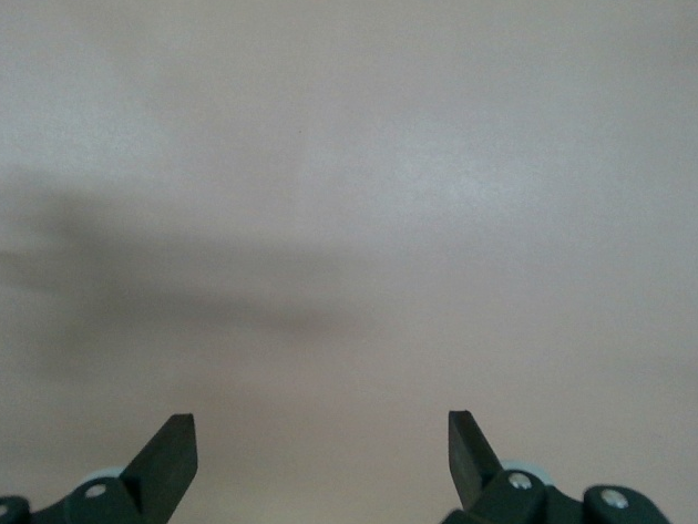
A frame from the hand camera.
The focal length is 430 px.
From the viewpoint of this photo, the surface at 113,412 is 61.4 cm away.
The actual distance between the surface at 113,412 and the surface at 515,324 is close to 57.8 cm.
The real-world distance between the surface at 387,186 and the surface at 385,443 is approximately 35.4 cm.
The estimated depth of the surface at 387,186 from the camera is 55.4 cm.
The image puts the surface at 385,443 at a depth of 59.7 cm.
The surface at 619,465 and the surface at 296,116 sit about 64.1 cm from each other.
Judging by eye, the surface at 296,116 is 55.0 cm from the camera.
